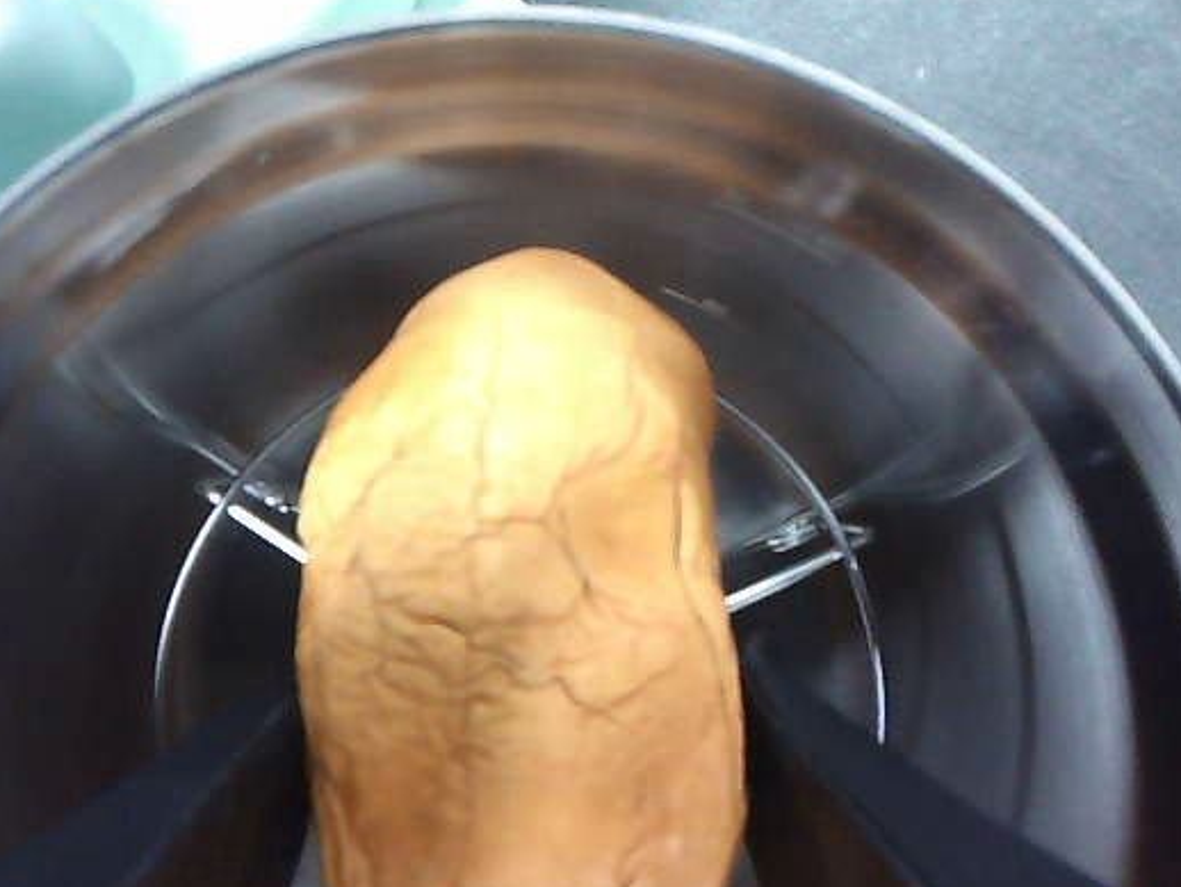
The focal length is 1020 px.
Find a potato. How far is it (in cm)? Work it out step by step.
Location: (514, 623)
Edge pixels: (297, 647), (721, 607)
Size in the image = sqrt((721 - 297)**2 + (647 - 607)**2) = 426 px
Physical size ~ 4.4 cm
Depth = focal length * physical size / size in the image = 1020 * 4.4 / 426 = 10.5 cm
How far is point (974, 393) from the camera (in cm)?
11.3
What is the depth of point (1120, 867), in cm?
10.9
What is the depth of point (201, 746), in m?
0.097
